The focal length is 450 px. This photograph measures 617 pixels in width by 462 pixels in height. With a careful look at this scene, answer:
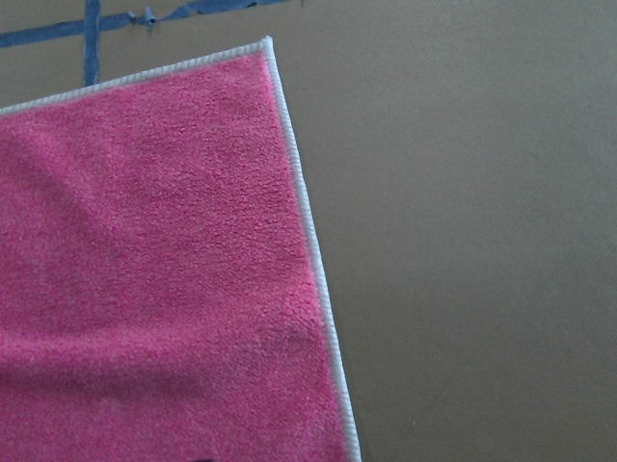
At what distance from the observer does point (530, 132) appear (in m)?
0.224

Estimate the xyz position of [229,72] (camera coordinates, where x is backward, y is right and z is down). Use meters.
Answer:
(-0.248, -0.044, -0.087)

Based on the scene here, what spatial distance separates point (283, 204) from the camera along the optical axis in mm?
228

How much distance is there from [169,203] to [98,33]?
0.398 ft

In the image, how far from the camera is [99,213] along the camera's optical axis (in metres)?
0.237

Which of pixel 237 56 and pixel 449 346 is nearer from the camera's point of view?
pixel 449 346

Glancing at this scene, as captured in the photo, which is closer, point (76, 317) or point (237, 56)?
point (76, 317)

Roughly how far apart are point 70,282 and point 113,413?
2.75 inches

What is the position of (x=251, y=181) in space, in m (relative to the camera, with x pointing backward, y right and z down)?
(-0.232, -0.030, -0.025)

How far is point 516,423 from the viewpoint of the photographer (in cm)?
19.8

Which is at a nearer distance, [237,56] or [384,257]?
[384,257]

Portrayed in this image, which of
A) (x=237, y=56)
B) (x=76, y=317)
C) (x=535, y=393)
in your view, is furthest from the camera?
(x=237, y=56)

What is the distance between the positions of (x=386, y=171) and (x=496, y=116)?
2.49 inches

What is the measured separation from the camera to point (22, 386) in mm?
220

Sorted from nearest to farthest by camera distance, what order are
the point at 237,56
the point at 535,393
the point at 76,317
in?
1. the point at 535,393
2. the point at 76,317
3. the point at 237,56

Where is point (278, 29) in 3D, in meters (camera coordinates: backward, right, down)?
(-0.253, -0.018, -0.114)

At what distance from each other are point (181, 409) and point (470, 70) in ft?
0.737

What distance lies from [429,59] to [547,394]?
0.574ft

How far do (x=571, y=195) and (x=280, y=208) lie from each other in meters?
0.142

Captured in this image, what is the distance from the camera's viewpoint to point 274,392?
0.209 metres

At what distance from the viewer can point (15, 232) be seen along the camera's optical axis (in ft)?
0.789

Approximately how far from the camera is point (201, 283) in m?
0.224

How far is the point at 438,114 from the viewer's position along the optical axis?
232 millimetres
